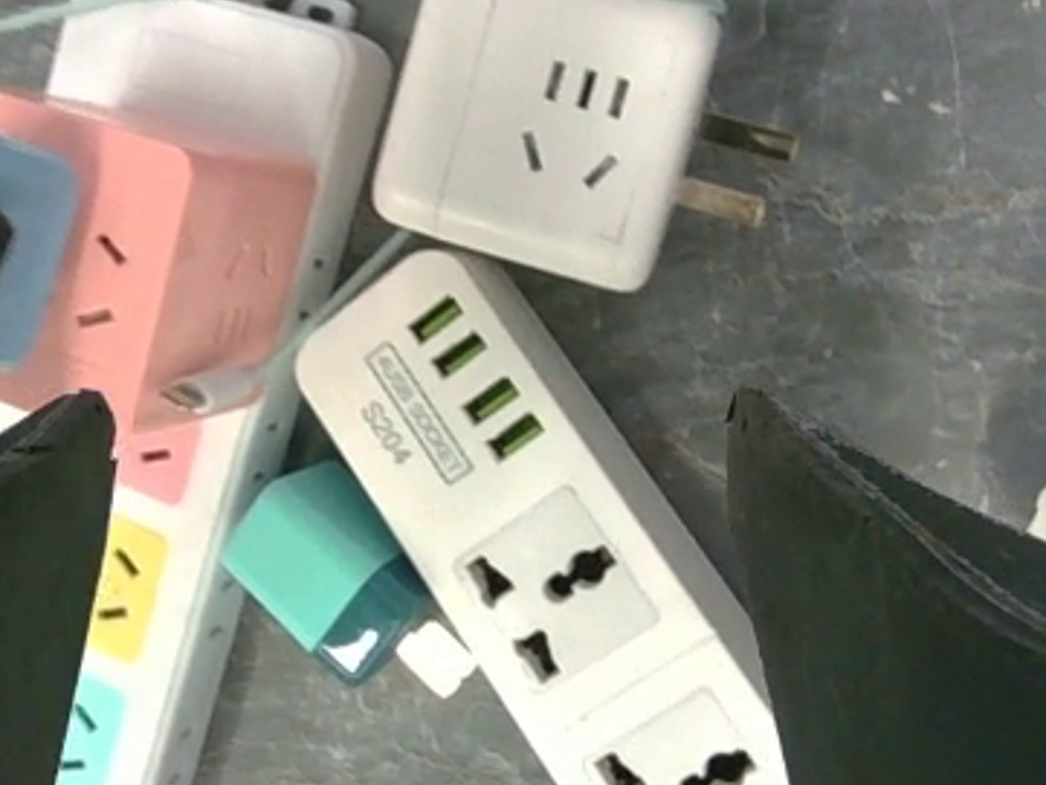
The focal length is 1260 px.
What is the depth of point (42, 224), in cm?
21.6
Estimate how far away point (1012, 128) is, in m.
0.27
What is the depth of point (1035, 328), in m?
0.27
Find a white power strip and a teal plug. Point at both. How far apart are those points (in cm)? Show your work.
White power strip: pixel (583, 598), depth ≈ 26.8 cm
Teal plug: pixel (320, 563), depth ≈ 27.9 cm
Gap across the image ≈ 5.7 cm
Depth gap = 27.9 − 26.8 = 1.1 cm
Total distance = √(gap across the image² + depth gap²) = √(5.7² + 1.1²) = 5.8 cm
